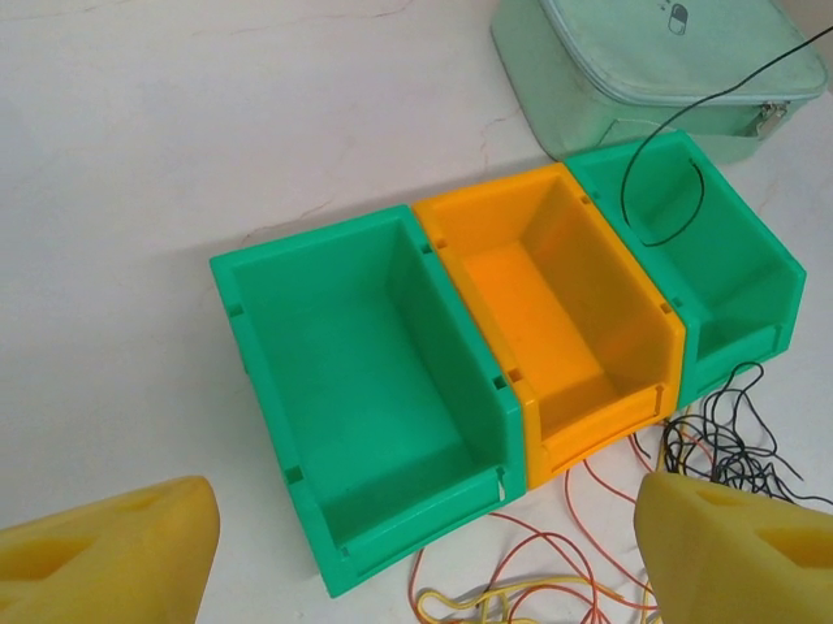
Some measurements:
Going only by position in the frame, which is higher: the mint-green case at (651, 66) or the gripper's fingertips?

the mint-green case at (651, 66)

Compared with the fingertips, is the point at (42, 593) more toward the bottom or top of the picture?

bottom

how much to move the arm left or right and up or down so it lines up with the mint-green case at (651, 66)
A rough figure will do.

right 185 millimeters, then up 73 millimeters

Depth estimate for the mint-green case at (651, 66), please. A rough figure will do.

410 millimeters

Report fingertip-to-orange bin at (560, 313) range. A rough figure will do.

313 millimeters

